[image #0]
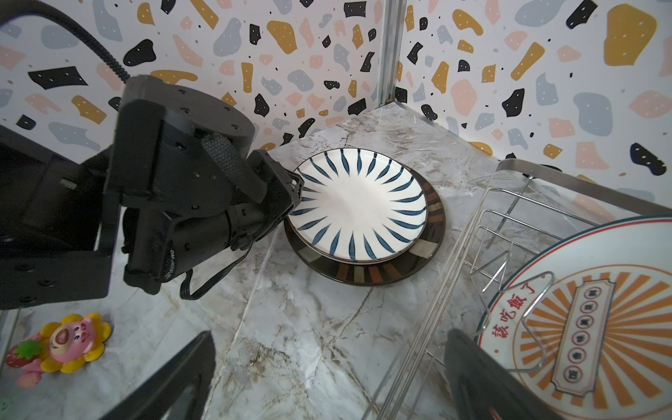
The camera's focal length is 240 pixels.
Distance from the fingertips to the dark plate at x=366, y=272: 0.182 m.
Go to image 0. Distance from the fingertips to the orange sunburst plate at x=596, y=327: 0.199 m.
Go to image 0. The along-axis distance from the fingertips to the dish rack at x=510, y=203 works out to 0.257 m.
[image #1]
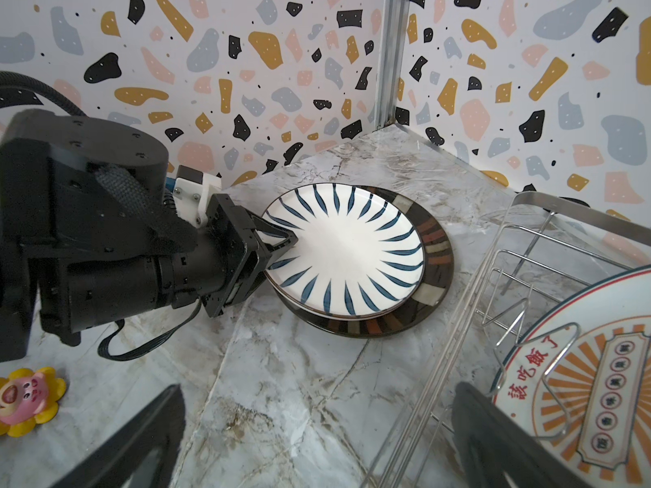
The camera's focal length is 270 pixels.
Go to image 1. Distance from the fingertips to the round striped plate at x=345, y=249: 0.241 m.
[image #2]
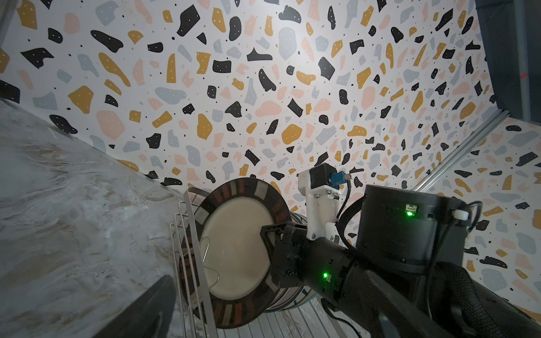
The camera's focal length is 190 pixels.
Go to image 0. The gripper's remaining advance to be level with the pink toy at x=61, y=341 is 0.096 m.
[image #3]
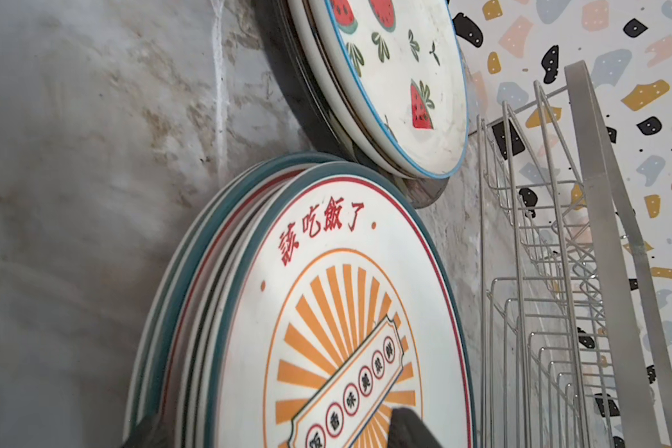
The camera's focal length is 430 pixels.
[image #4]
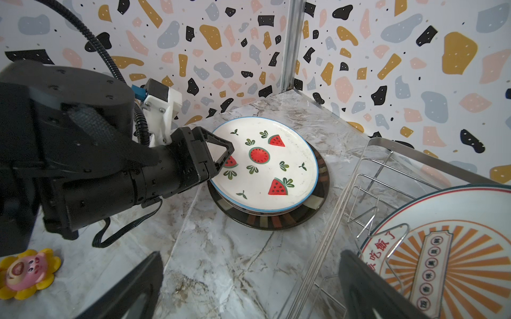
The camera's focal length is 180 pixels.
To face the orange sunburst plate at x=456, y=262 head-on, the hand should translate 0.183 m to the right and 0.062 m down.
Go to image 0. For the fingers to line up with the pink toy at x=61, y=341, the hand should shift 0.270 m to the left.
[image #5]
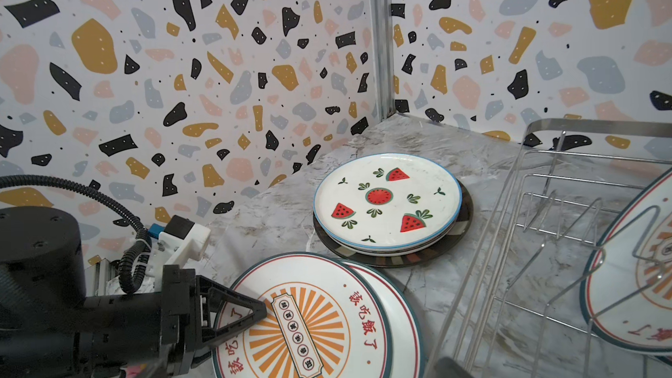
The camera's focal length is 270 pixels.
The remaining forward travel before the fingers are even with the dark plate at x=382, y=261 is 0.216 m.
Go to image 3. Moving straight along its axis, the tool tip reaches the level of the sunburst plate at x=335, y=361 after 0.066 m.
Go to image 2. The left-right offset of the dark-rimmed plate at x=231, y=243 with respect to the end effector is 0.061 m to the left.
